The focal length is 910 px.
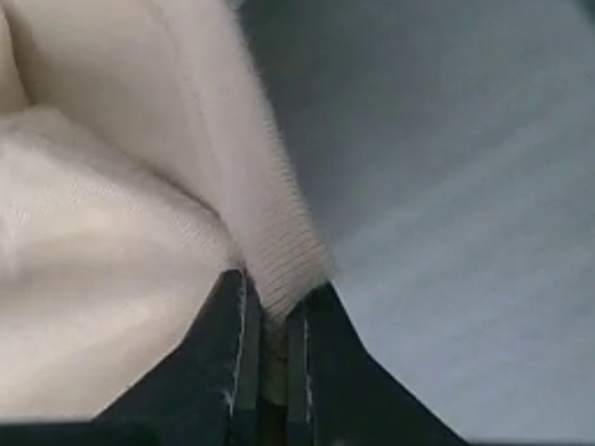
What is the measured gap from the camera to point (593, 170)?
174 millimetres

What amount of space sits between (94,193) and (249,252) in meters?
0.048

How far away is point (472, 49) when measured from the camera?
0.550 ft

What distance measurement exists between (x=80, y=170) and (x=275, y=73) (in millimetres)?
42

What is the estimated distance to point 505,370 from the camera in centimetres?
20.1

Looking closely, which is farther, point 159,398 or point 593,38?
point 593,38

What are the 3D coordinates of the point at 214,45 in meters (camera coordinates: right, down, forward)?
(-0.014, -0.031, 0.155)

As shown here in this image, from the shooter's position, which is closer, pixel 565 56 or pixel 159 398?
pixel 159 398

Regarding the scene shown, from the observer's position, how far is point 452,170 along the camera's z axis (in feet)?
0.591

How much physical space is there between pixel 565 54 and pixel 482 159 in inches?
1.02

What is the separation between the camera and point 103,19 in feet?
0.551

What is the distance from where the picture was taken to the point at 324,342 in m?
0.109

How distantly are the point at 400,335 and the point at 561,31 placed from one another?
7.5 centimetres

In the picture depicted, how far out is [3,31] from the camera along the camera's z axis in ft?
0.564

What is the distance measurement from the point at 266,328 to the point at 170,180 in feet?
0.225

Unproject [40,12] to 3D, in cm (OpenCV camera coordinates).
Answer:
(-4.9, -4.0, 17.0)

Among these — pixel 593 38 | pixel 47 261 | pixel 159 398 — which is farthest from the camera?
pixel 47 261

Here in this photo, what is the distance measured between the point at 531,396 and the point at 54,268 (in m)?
0.106

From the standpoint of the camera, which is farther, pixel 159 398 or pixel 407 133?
pixel 407 133

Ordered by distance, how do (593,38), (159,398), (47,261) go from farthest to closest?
1. (47,261)
2. (593,38)
3. (159,398)

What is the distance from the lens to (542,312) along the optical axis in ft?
0.628

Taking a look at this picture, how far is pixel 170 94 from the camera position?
169 mm

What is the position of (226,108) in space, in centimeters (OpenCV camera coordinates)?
(-1.2, -1.9, 15.2)
